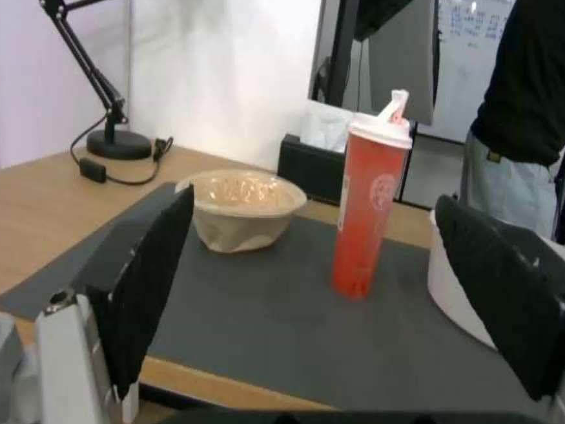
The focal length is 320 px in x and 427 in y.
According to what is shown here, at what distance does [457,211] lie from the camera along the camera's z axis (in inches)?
4.19

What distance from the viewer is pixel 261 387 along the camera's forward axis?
0.31 m

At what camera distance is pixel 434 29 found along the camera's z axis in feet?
5.60

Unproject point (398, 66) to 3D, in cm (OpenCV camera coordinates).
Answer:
(73.1, -68.8, 195.5)

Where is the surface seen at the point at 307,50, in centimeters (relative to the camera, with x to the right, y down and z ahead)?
(6.9, -34.0, 87.3)

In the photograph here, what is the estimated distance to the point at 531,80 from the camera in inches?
45.45

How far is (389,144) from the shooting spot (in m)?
0.38

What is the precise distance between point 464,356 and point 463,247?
1.178 feet

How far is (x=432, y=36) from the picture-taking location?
169.3cm

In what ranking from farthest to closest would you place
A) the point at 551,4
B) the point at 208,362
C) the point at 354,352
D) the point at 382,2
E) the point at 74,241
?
the point at 551,4 > the point at 382,2 > the point at 74,241 > the point at 354,352 > the point at 208,362

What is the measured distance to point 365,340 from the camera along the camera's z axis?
386 mm

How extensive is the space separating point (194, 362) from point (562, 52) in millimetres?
1443

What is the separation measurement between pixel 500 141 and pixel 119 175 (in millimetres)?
1382

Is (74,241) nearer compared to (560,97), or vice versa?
(74,241)

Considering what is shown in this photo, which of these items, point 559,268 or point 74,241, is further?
point 74,241

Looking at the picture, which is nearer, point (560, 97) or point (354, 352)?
point (354, 352)

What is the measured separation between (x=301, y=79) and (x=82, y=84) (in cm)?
65.9

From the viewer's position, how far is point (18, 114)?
975mm

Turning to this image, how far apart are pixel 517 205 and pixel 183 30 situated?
132.8 cm

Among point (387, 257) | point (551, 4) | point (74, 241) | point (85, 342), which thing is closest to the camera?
point (85, 342)

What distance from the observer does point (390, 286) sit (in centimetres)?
50.3

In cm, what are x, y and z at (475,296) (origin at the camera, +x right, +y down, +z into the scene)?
(6.2, 2.0, 10.0)

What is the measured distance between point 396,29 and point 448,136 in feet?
4.77
